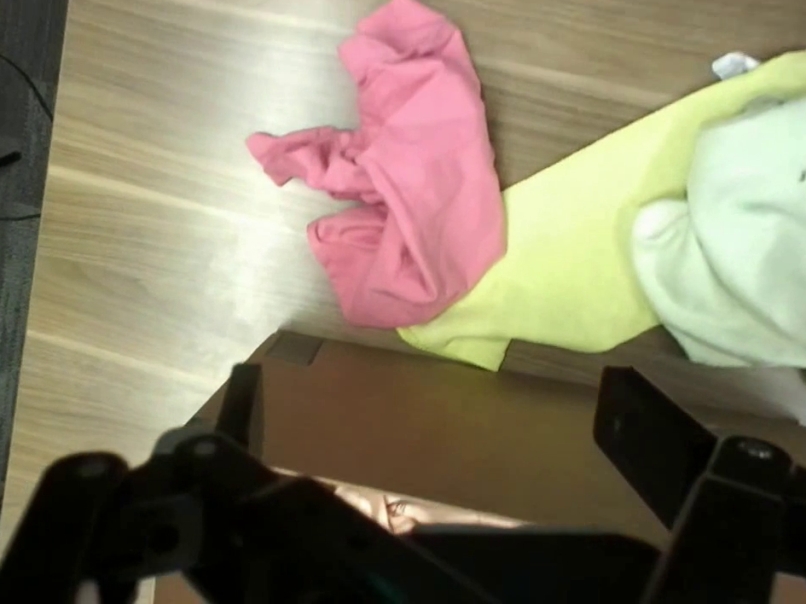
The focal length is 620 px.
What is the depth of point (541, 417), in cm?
45.5
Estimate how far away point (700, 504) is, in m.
0.09
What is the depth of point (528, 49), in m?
0.51
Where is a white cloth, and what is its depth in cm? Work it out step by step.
Location: (745, 251)
Opposite edges: (744, 113), (744, 365)
Apparent size = 365 - 113 = 252 px
Real size ≈ 19.6 cm
Depth = focal length * real size / apparent size = 620 * 19.6 / 252 = 48.2 cm
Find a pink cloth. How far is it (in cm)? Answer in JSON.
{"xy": [408, 248], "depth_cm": 47.6}
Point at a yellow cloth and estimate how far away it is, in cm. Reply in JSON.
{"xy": [559, 295], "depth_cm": 53.0}
